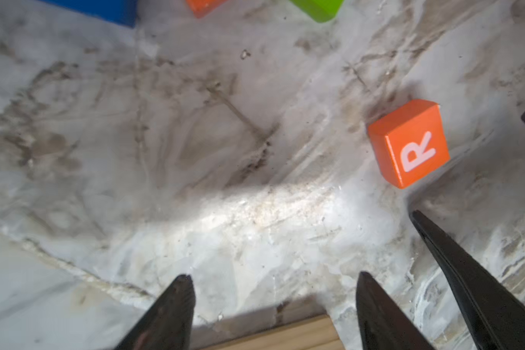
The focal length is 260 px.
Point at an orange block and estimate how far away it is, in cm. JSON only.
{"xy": [406, 135], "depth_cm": 11.9}
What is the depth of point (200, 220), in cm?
12.2
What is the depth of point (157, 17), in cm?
9.7
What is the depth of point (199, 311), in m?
0.135
